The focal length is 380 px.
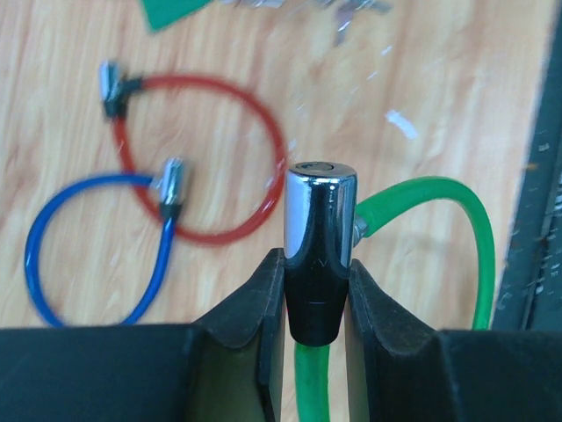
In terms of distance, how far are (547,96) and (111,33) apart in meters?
0.46

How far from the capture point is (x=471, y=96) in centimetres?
32.0

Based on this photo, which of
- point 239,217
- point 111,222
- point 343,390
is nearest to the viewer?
point 343,390

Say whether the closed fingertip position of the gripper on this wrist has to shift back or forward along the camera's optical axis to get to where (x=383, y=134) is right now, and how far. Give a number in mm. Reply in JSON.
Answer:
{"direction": "forward", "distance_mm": 198}

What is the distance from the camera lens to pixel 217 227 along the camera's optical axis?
0.40 meters

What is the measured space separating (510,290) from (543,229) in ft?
0.20

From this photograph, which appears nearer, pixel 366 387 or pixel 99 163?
pixel 366 387

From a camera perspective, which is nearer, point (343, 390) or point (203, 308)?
point (343, 390)

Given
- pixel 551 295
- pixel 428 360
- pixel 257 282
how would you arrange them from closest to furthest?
pixel 428 360
pixel 257 282
pixel 551 295

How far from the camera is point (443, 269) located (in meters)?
0.32

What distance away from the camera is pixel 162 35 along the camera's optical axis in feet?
1.42

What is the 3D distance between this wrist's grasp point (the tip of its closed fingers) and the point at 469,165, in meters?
0.23

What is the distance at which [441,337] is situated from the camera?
0.132 ft

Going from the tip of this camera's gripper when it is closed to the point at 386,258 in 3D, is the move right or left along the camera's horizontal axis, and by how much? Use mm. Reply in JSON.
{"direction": "right", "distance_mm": 81}

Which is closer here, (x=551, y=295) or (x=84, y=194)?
(x=551, y=295)

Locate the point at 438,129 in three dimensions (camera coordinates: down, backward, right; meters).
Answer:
(-0.073, -0.329, 0.142)

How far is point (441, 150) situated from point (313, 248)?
0.853ft

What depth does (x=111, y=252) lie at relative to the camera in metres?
0.45

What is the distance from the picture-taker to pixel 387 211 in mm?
141

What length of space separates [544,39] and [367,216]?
29.7 cm

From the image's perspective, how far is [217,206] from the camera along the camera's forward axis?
40.2 cm

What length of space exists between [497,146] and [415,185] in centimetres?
21.4

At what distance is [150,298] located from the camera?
413mm

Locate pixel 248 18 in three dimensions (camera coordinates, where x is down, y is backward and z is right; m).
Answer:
(-0.199, -0.398, -0.033)

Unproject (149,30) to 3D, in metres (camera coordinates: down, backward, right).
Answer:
(-0.200, -0.438, -0.144)

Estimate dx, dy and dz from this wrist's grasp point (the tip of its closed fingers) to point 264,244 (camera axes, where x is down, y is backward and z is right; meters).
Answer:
(0.014, -0.234, -0.031)

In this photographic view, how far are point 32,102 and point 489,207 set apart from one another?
0.53m
